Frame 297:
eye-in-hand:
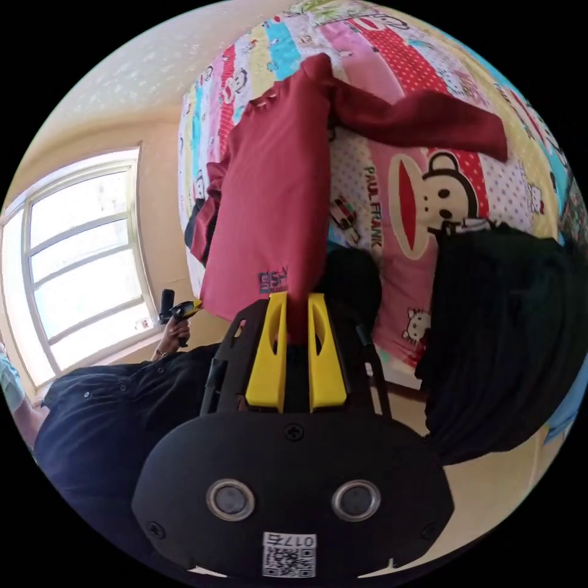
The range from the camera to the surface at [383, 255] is 29 cm.
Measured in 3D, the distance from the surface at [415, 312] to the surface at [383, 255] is 13 cm.
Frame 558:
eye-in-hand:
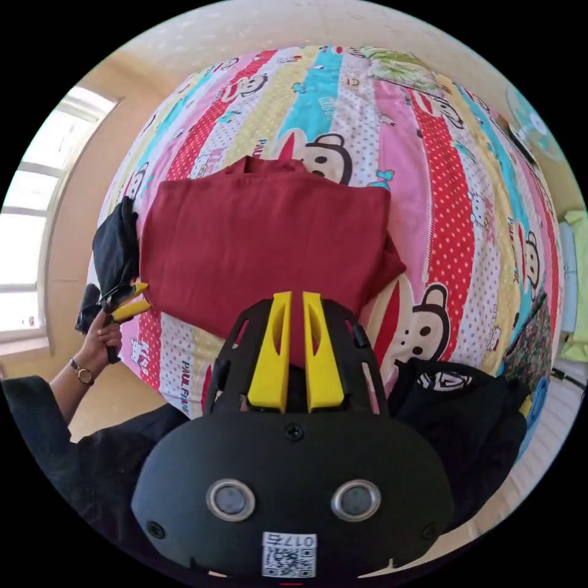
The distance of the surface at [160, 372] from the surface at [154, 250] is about 31 cm.
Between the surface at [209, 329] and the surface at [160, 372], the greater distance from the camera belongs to the surface at [160, 372].
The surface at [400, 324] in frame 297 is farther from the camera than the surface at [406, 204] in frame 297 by 8 cm.
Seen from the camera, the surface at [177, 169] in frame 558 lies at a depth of 32 cm.
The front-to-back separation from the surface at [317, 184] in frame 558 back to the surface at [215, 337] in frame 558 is 9 cm.
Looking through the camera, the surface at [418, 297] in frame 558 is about 24 cm away.
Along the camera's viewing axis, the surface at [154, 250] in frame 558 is 29 cm out.
